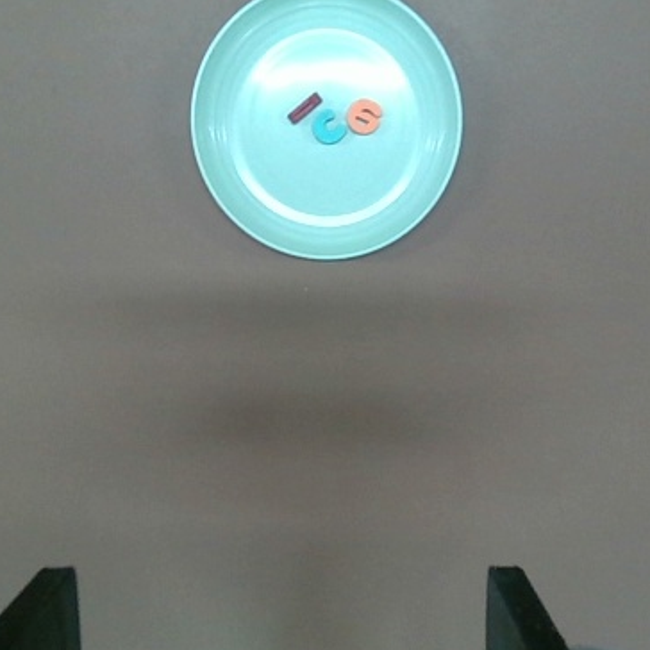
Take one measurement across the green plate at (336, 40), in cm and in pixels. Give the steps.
Real size ≈ 19.5 cm
Edge pixels: (191, 118), (461, 118)
Size in the image = 461 - 191 = 270 px
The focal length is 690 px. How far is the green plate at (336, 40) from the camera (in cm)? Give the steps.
Depth = focal length * real size / size in the image = 690 * 19.5 / 270 = 49.8 cm
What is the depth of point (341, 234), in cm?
53.0
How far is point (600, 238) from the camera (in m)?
0.55
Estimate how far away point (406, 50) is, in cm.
50.0
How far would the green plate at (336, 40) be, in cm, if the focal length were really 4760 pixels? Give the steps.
Depth = focal length * real size / size in the image = 4760 * 19.5 / 270 = 343.8 cm
